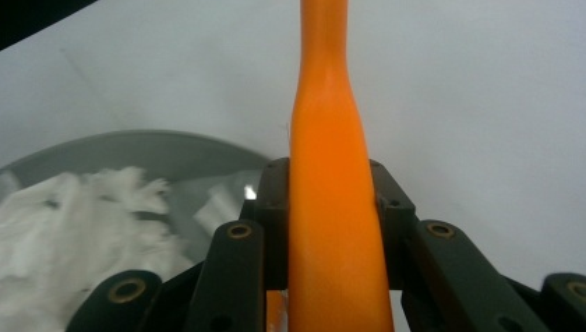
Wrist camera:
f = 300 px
- Which one is closer up, the pan at (152, 148) or the orange brush handle at (332, 172)?
- The orange brush handle.
- Which one is more distant from the lens: pixel (289, 197) or pixel (433, 21)?
- Pixel (433, 21).
- How far is the pan at (152, 148) from the orange brush handle at (332, 172) in mm?
- Approx. 134 millimetres.
- How far from the camera would you say pixel (402, 41) is in mm?
- Approx. 202 millimetres.
- Guess how far pixel (371, 211) is from the lens. Give it in mm.
- Approx. 78 millimetres.
- In terms of depth, which comes first from the camera: pixel (364, 16) or pixel (415, 91)?
- Pixel (415, 91).
- Roughly how far is pixel (289, 197) from pixel (371, 211) in the actual scene in mm?
- Approx. 22 millimetres.
- Report the depth value at pixel (455, 233). Give it in mm.
- Approx. 70 millimetres.
